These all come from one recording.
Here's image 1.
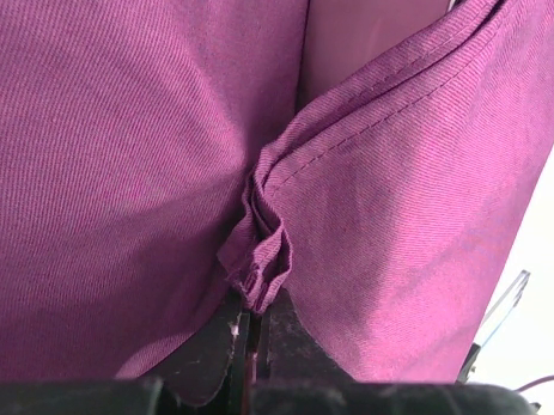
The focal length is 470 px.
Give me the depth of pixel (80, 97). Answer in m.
Pixel (80, 97) sits about 0.091 meters away.

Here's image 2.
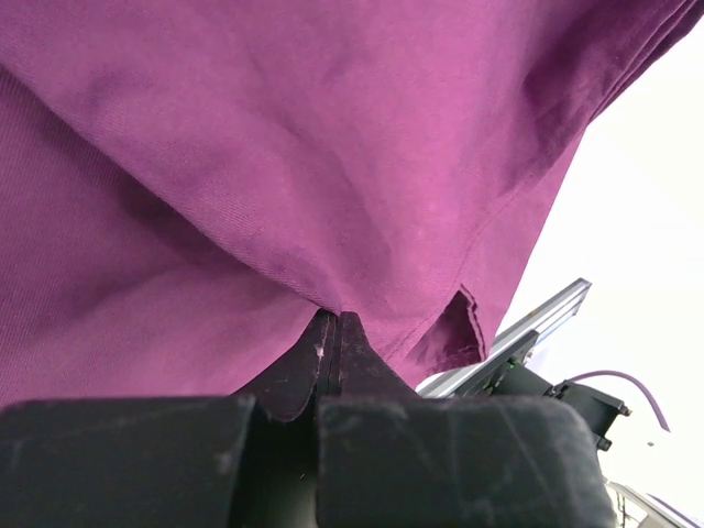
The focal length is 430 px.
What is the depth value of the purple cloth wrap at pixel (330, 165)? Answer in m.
That's 0.141 meters.

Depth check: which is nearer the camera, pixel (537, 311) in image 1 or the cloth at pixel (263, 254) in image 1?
It's the cloth at pixel (263, 254) in image 1.

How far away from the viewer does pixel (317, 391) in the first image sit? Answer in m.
Approximately 0.032 meters.

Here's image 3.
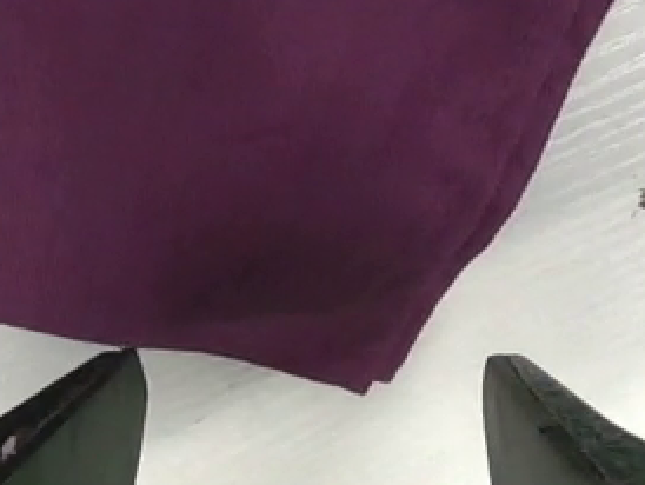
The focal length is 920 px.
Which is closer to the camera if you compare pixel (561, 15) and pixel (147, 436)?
Pretty sure it's pixel (561, 15).

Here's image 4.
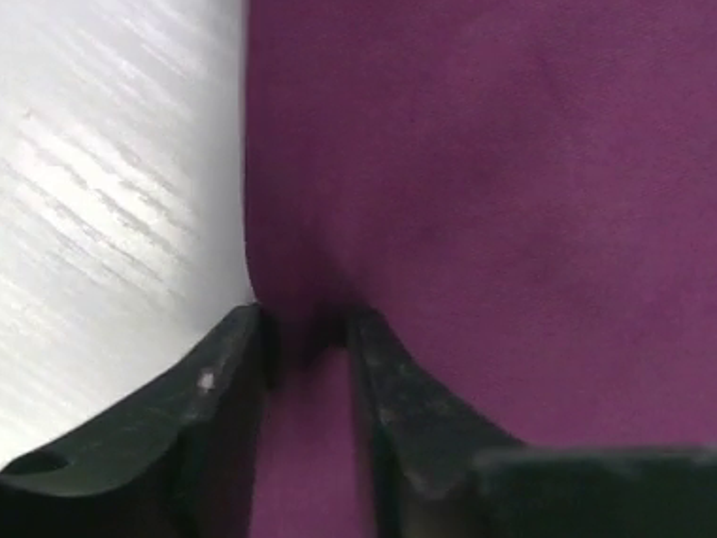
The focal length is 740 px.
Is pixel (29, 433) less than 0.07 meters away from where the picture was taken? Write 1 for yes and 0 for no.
0

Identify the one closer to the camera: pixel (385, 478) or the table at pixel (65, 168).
Pixel (385, 478), it seems.

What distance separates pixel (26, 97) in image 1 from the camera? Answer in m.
I'd estimate 0.084 meters.

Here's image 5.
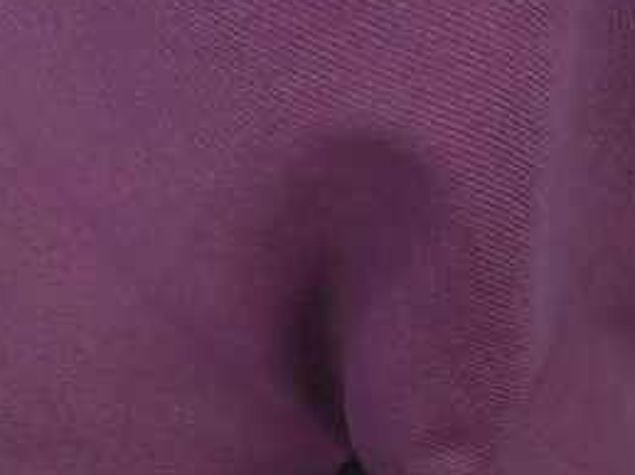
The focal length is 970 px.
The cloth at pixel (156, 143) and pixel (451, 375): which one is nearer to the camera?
It's pixel (451, 375).

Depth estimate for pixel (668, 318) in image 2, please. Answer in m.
The camera is 0.660 meters from pixel (668, 318) in image 2.

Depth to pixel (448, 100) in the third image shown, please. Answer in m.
0.154 meters.

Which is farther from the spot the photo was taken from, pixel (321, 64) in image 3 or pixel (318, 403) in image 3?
I'd go with pixel (318, 403) in image 3.

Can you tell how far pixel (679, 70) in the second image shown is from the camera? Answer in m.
That's 0.538 meters.

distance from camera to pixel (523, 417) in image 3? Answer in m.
Approximately 0.121 meters.

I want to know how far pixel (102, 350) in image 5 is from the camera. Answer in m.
0.148 meters or so.

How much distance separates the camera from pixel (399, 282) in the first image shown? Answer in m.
Around 0.150 meters.

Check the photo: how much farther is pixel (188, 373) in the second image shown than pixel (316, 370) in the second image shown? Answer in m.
I'd say 0.077 meters.

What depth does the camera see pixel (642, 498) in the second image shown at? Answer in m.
Close to 0.716 meters.

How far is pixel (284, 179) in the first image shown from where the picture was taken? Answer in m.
Roughly 0.135 meters from the viewpoint.

